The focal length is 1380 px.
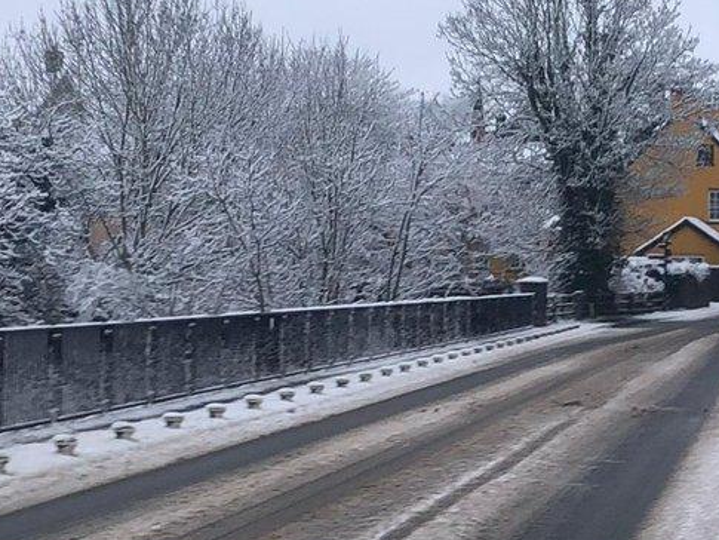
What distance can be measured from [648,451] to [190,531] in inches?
271

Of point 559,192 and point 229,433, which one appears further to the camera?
point 559,192

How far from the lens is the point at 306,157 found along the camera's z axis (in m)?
40.7

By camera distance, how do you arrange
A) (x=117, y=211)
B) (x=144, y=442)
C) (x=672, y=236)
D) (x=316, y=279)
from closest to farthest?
1. (x=144, y=442)
2. (x=117, y=211)
3. (x=316, y=279)
4. (x=672, y=236)

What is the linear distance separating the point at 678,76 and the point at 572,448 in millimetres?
40434

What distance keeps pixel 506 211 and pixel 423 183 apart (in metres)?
8.45

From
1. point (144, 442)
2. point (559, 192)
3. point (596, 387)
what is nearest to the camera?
point (144, 442)

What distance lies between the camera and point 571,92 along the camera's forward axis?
52886 millimetres

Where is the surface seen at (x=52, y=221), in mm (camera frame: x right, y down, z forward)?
(-4930, -775, 22133)

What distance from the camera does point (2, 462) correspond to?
1391cm

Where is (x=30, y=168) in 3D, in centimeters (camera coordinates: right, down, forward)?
(-542, -167, 2270)

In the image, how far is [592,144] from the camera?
173ft

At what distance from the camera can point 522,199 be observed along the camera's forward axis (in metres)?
51.9

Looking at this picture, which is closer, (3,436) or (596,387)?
(3,436)

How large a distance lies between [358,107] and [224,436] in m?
31.9

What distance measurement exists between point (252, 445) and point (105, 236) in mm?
20119

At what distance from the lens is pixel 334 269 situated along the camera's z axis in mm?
40150

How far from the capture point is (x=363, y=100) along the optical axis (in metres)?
50.3

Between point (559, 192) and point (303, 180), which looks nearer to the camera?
point (303, 180)

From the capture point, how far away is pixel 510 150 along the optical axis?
52.6m

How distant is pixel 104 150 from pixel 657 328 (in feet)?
76.1

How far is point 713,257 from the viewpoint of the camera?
72693mm

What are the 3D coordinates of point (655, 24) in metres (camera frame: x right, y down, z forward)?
(11.26, -9.31, 53.30)
